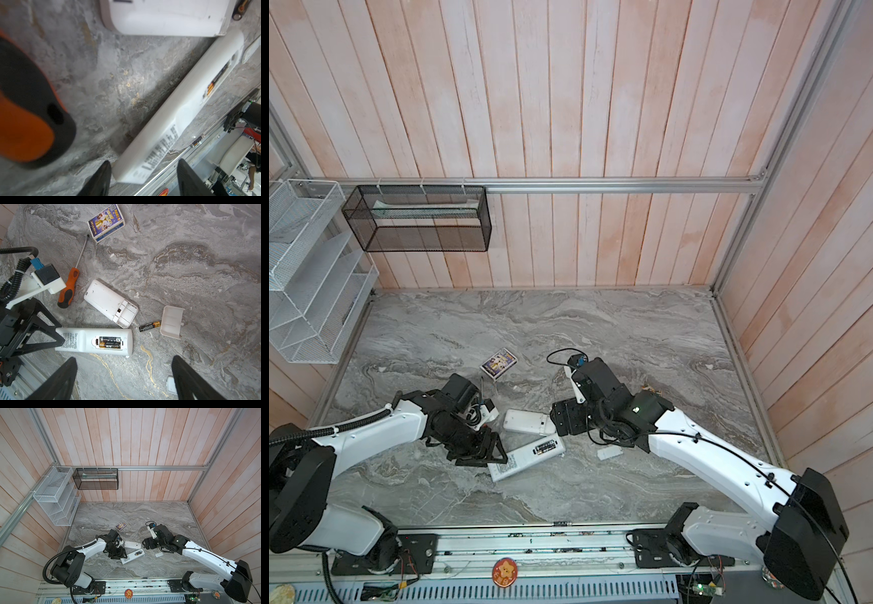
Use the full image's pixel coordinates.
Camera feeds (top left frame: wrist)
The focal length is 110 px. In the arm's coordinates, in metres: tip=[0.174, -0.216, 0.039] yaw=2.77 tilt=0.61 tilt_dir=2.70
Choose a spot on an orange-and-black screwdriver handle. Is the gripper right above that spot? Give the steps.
Orange-and-black screwdriver handle: pixel (22, 111)
Going straight down, the gripper lands at: (142, 166)
Error right in the image: about -0.047 m
Error up in the image: about 0.071 m
Image right, in the arm's axes = (cos(yaw), sin(yaw)) = (cos(2.77), sin(2.77)) = (-0.932, 0.363)
Image up, in the arm's axes = (-sin(yaw), cos(yaw)) = (-0.363, -0.932)
Move = error right * image right + error up * image up = -0.047 * (-0.932, 0.363) + 0.071 * (-0.363, -0.932) = (0.018, -0.083) m
Target = tip + move = (0.174, -0.216) + (0.018, -0.083) = (0.192, -0.299) m
Distance to move = sqrt(0.018^2 + (-0.083)^2) = 0.085 m
Lined up (within 0.02 m)? 0.085 >= 0.02, so no
